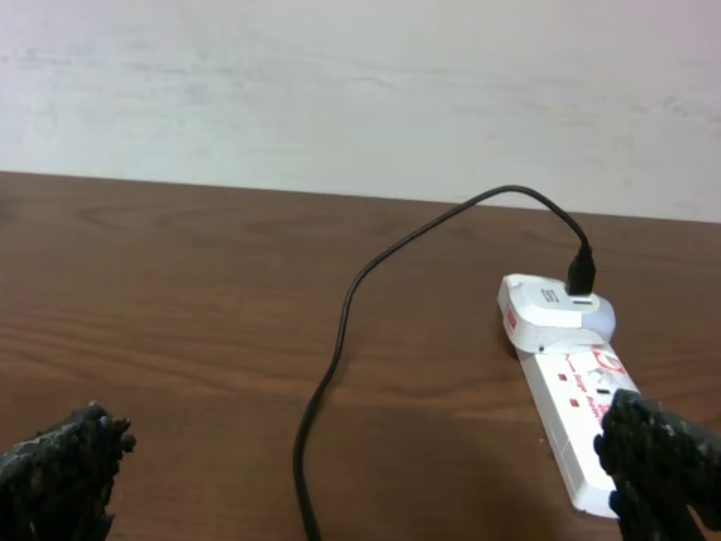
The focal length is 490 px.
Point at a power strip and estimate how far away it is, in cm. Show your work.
Pixel: (558, 325)
Edges: (536, 406), (626, 371)
Apparent size = √((626 - 536)² + (406 - 371)²) = 97 px
True size ≈ 6.4 cm
Distance = focal length · true size / apparent size = 490 · 6.4 / 97 = 32.3 cm
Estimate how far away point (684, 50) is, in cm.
50.7
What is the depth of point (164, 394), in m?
0.321
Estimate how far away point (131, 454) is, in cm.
28.1
